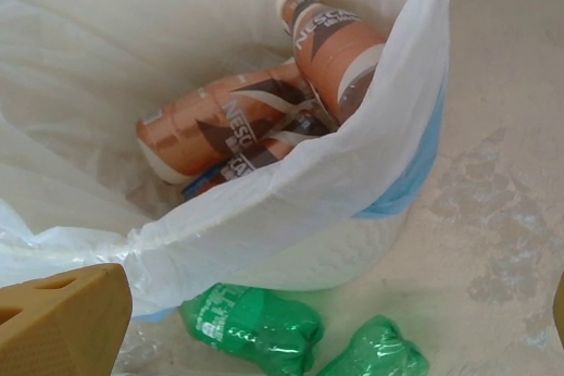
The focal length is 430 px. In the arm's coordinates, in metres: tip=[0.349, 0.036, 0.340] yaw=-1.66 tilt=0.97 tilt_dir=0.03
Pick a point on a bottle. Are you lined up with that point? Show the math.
Bottle: pixel (380, 362)
Going straight down, the gripper lands at: (404, 339)
Gap right in the picture ≈ -0.019 m
Gap up in the picture ≈ -0.017 m
Picture right, in the arm's axes = (cos(yaw), sin(yaw)) = (cos(-1.66), sin(-1.66)) = (-0.089, -0.996)
Picture up, in the arm's axes = (-sin(yaw), cos(yaw)) = (0.996, -0.089)
Move = gap right × picture right + gap up × picture up = -0.019 × (-0.089, -0.996) + (-0.017) × (0.996, -0.089) = (-0.015, 0.020) m
Target = tip + move = (0.349, 0.036) + (-0.015, 0.020) = (0.334, 0.056) m
Distance to move = √((-0.015)² + 0.020²) = 0.025 m
Lined up (within 0.02 m)? 0.025 ≥ 0.02, so no
